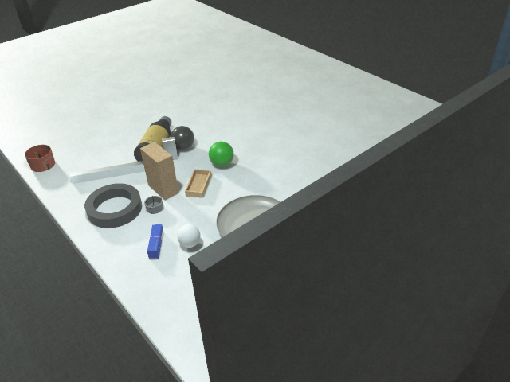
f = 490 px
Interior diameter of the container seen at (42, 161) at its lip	2.1 inches
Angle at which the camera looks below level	40 deg
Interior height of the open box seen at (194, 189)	0.5 inches
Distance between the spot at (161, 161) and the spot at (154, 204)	3.8 inches
